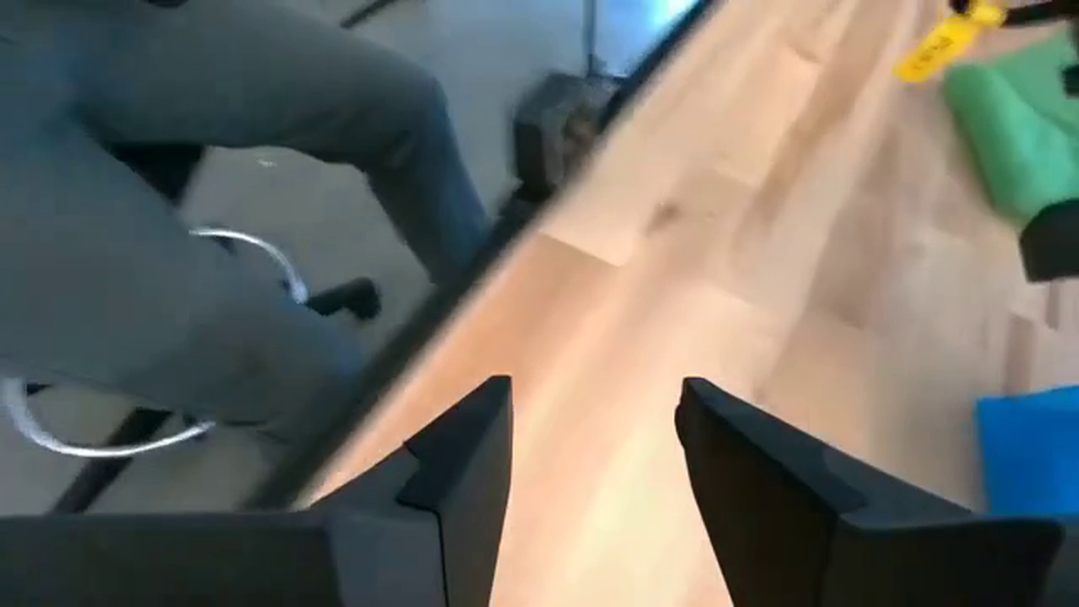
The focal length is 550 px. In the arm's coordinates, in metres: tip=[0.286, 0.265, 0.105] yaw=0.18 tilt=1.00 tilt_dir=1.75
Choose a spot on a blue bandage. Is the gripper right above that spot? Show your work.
Blue bandage: pixel (1030, 454)
Going straight down, the gripper lands at: (581, 541)
Offset right in the picture ≈ 0.175 m
Offset up in the picture ≈ 0.029 m
Picture right, in the arm's axes = (cos(yaw), sin(yaw)) = (cos(0.18), sin(0.18)) = (0.984, 0.179)
Picture up, in the arm's axes = (-sin(yaw), cos(yaw)) = (-0.179, 0.984)
Move = offset right × picture right + offset up × picture up = 0.175 × (0.984, 0.179) + 0.029 × (-0.179, 0.984) = (0.167, 0.060) m
Target = tip + move = (0.286, 0.265) + (0.167, 0.060) = (0.453, 0.325) m
Distance to move = √(0.167² + 0.060²) = 0.177 m
Lined up (within 0.02 m)? 0.177 ≥ 0.02, so no
